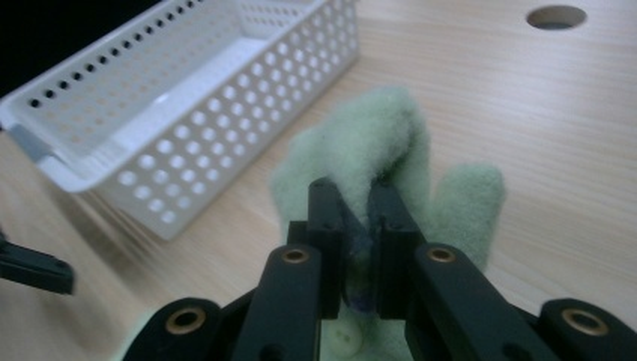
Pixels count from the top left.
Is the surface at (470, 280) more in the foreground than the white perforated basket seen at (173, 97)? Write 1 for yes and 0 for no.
1

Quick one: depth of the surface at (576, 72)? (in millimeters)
Approximately 262 mm

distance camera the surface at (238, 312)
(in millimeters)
Approximately 63 mm

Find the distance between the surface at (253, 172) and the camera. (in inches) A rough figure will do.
Approximately 11 in

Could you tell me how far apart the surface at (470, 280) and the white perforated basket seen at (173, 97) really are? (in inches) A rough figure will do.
Approximately 16 in

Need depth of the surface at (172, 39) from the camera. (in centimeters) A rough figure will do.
Approximately 39 cm

